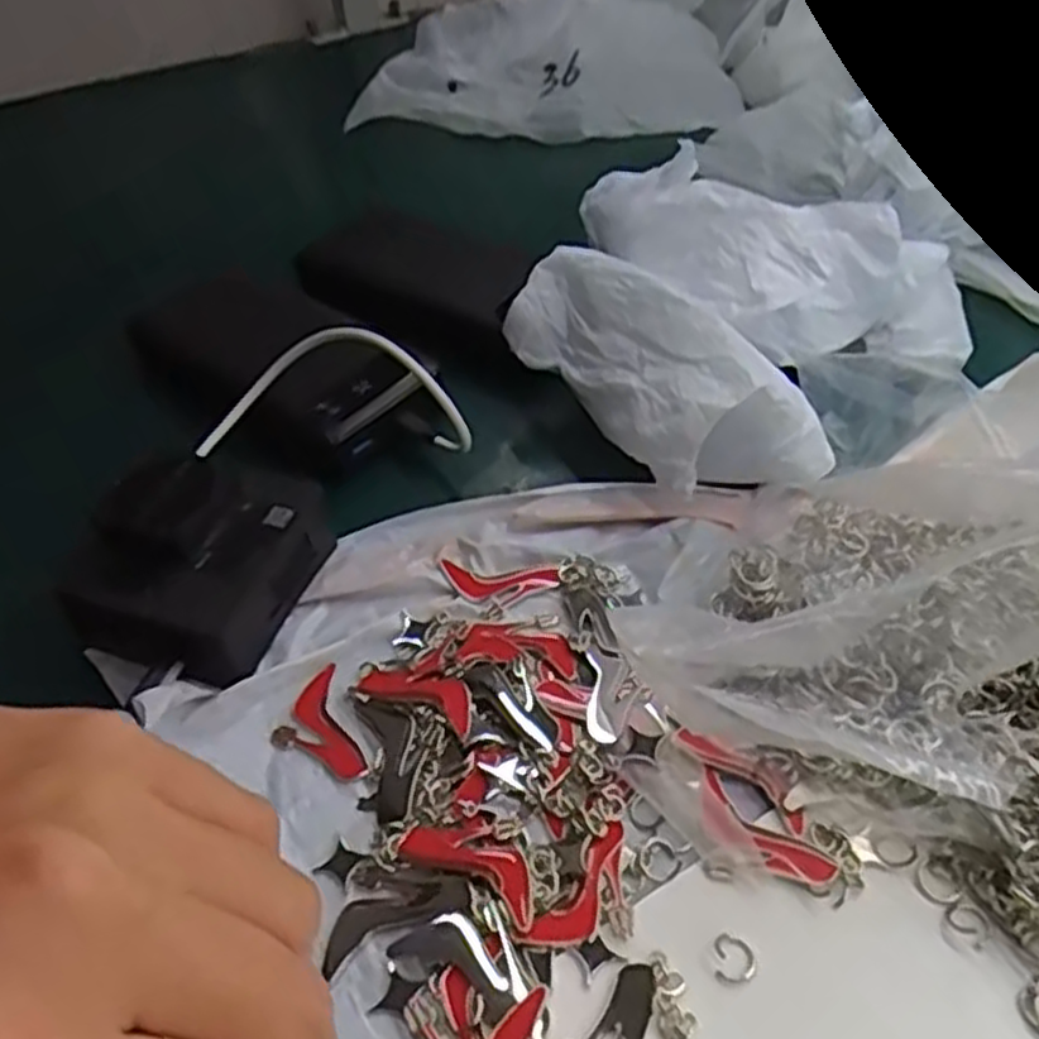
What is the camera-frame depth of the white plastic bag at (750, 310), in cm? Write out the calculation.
Edge pixels: (504, 316), (965, 313)
Real size across the view ≈ 20.4 cm
Size in the image = √((965 − 504)² + (316 − 313)²) = 461 px
Focal length ≈ 930 px
Depth = focal length × real size / size in the image = 930 × 20.4 / 461 = 41.2 cm
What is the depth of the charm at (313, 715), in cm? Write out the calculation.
Edge pixels: (322, 669), (358, 779)
Real size across the view ≈ 3.9 cm
Size in the image = √((358 − 322)² + (779 − 669)²) = 116 px
Depth = focal length × real size / size in the image = 930 × 3.9 / 116 = 31.3 cm
